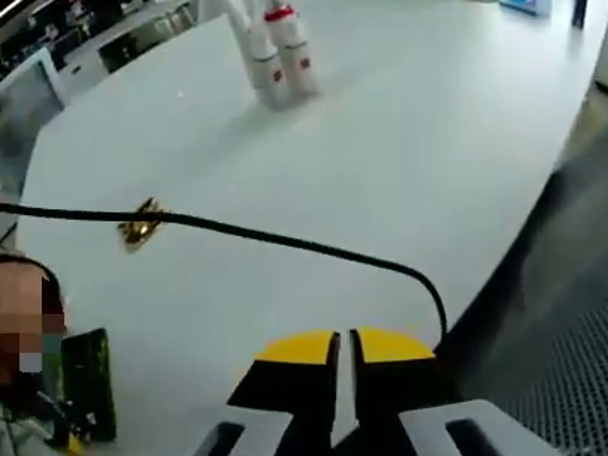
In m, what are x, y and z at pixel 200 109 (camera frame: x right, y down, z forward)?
(-0.176, -0.190, 0.484)

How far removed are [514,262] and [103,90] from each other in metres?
1.056

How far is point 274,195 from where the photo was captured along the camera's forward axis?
32.5cm

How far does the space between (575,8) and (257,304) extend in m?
0.958

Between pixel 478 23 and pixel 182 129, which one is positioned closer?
pixel 182 129

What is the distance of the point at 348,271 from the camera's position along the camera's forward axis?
25.5 cm

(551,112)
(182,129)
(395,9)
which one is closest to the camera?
(551,112)

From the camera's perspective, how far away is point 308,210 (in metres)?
0.303

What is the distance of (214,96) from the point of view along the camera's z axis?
1.657 feet

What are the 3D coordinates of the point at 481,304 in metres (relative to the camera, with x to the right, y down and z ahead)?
(0.132, 0.062, 0.209)

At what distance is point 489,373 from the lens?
176 mm

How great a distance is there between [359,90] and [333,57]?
0.138 meters

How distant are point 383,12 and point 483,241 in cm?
67.2

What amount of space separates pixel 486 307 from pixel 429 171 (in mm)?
150

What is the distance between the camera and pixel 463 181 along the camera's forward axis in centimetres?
27.8

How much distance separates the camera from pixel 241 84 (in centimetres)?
50.8

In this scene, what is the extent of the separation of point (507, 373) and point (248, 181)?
30.7 cm

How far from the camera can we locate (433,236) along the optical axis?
0.253 metres

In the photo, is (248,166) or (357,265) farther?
(248,166)

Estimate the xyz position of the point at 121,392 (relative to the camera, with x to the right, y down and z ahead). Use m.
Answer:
(-0.168, 0.153, 0.225)

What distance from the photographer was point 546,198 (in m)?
0.246

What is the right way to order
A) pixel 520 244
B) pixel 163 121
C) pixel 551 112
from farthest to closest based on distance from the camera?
pixel 163 121
pixel 551 112
pixel 520 244

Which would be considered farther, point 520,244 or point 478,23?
point 478,23
